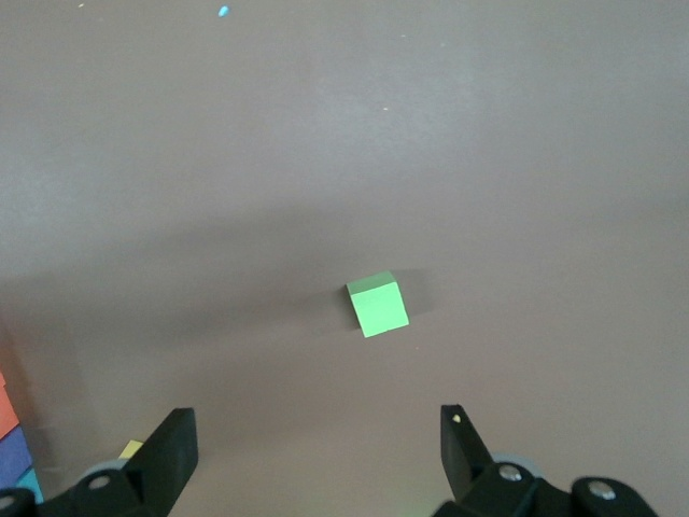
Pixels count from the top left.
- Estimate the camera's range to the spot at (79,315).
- 0.557 m
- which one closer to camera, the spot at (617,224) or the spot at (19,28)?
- the spot at (19,28)
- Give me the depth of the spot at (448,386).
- 0.612 m
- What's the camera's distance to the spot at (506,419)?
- 0.630 m
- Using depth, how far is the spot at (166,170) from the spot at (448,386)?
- 0.489 m
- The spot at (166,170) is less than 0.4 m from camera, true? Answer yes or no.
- no
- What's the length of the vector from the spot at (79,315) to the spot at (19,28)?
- 0.350 m
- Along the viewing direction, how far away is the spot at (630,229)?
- 0.571 m
